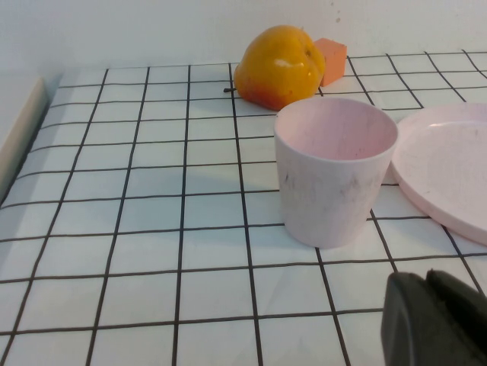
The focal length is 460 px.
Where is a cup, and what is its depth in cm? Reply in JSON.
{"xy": [335, 179], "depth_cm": 27.3}
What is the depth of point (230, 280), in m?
0.31
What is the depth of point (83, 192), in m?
0.38
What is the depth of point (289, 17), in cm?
53.7
